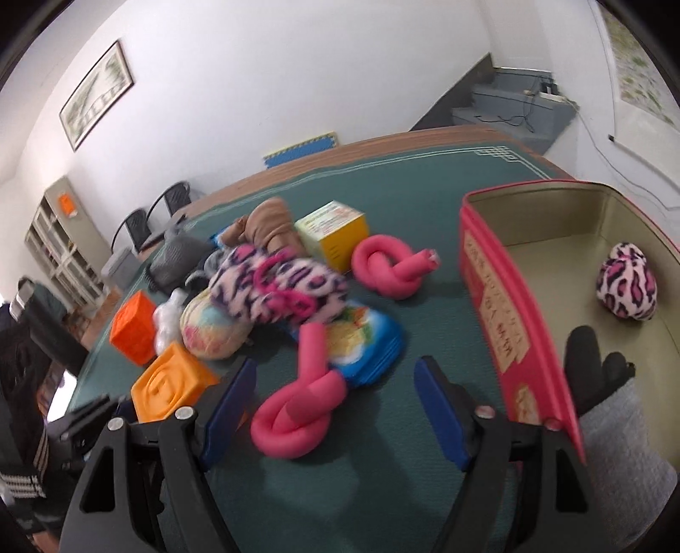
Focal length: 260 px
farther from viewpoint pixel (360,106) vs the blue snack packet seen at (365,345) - Pixel (360,106).
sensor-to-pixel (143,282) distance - 15.6 in.
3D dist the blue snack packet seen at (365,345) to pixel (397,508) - 3.7 in.
